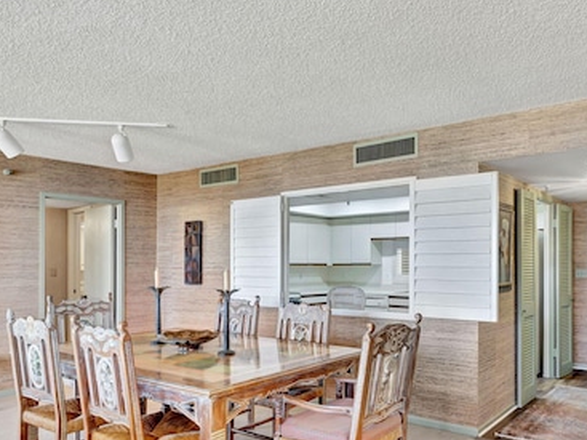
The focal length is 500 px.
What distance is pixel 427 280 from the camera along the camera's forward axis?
12.6 feet

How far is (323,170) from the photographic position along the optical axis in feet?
15.5

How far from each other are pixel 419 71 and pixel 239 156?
8.97 ft

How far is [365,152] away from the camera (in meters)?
4.41

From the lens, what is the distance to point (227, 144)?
481 cm

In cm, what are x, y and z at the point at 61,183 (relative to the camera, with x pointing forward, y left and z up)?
(581, 239, 36)

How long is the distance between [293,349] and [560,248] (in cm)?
373

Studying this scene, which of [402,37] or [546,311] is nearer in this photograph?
[402,37]

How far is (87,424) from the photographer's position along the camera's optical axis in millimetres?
2640

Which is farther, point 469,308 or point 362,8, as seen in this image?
point 469,308

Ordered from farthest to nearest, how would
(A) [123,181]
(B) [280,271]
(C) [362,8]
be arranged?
(A) [123,181], (B) [280,271], (C) [362,8]

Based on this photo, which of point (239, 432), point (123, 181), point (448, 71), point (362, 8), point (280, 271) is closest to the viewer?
point (362, 8)

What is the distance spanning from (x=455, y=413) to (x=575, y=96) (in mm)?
2452

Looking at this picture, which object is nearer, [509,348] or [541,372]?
[509,348]

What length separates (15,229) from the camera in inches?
218

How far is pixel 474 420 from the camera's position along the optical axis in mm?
3554

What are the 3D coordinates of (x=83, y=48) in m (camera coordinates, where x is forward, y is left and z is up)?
(2.80, 1.02, 0.85)

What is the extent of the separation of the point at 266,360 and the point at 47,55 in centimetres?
198

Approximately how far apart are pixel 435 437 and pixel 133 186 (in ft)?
14.7

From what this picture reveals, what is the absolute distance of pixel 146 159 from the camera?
18.2ft

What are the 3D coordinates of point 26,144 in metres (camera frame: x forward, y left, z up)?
(5.05, 2.36, 0.65)

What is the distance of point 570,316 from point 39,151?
5986 mm

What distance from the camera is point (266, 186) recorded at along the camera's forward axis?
526cm
